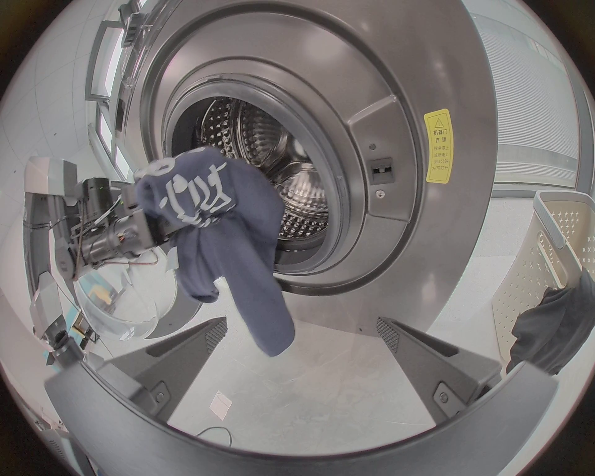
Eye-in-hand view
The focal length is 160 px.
The z-distance from the camera to the point at [311, 313] is 0.414 meters.
The distance between the lens and the point at [341, 347] is 0.410 meters.
Out of the point at [365, 267] and the point at [345, 188], closest to the camera is the point at [345, 188].
In this image, the depth of the point at [361, 206] is roughly 0.151 meters.
In this image, the depth of the point at [291, 110] is roughly 0.111 meters.
